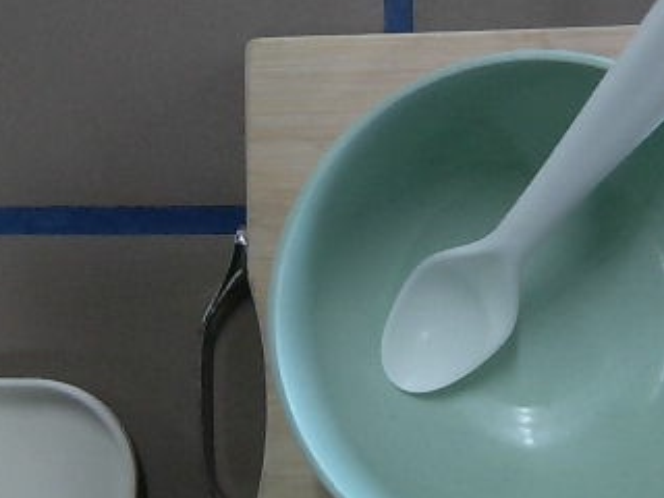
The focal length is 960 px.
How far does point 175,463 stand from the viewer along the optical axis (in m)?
0.34

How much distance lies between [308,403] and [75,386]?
118 mm

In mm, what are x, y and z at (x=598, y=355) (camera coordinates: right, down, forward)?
(81, 32, 284)

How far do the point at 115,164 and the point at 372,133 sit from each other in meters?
0.12

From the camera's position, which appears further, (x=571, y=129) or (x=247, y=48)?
(x=247, y=48)

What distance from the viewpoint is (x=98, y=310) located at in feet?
1.13

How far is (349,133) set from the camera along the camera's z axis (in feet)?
0.82

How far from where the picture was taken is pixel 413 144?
0.26 meters

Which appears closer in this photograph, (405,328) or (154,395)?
(405,328)

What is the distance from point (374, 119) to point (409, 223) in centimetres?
4.5

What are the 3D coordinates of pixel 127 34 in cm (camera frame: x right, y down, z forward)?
(-7.1, -7.5, 34.5)

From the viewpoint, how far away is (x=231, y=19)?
340 mm

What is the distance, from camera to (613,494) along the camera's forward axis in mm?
260

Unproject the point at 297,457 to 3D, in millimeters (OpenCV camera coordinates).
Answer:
(-11, 69, 319)

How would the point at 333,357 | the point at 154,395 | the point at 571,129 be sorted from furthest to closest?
the point at 154,395 → the point at 333,357 → the point at 571,129

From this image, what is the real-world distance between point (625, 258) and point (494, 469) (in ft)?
0.24

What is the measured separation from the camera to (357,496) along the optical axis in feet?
0.81

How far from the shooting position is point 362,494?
0.816 ft

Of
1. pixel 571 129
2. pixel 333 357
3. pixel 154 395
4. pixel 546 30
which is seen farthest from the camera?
pixel 154 395

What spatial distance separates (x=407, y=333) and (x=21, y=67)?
0.559 feet

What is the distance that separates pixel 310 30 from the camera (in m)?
0.34

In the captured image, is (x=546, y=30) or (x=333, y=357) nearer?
(x=333, y=357)

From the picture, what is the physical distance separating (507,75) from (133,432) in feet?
0.60
